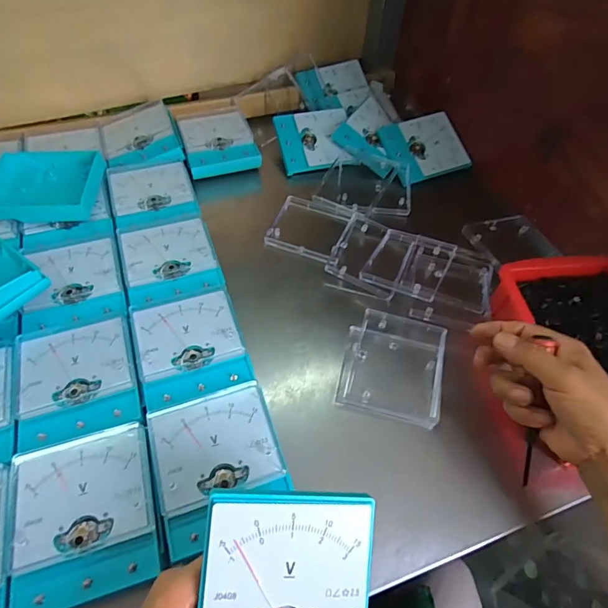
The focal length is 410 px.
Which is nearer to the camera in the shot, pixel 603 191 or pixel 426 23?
pixel 603 191

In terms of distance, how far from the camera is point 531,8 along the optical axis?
17.88 inches

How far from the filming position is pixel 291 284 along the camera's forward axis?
479 mm

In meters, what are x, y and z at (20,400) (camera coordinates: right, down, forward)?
(-0.244, 0.083, 0.347)

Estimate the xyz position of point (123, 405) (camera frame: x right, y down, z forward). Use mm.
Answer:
(-157, 88, 352)

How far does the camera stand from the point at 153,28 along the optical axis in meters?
0.547

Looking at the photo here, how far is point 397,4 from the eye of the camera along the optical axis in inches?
24.90

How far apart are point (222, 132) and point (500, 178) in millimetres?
395

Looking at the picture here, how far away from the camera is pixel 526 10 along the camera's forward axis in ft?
1.513

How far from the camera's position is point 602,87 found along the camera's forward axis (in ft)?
1.338

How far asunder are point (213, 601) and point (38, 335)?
0.969 ft

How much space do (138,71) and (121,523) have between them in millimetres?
569

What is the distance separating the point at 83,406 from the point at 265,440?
0.161 metres

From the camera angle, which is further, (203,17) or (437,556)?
(203,17)

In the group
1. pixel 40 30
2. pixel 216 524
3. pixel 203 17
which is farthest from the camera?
pixel 203 17

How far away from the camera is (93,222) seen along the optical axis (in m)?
0.478

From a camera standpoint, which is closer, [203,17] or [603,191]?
[603,191]

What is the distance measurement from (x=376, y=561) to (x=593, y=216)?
41.6 cm

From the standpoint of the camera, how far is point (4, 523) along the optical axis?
0.292 m

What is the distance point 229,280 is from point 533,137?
0.403 m

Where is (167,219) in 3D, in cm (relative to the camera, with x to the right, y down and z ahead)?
(-16.2, -9.9, 48.4)

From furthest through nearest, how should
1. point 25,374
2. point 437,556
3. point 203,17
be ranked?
point 203,17
point 25,374
point 437,556

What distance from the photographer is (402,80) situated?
69.5cm
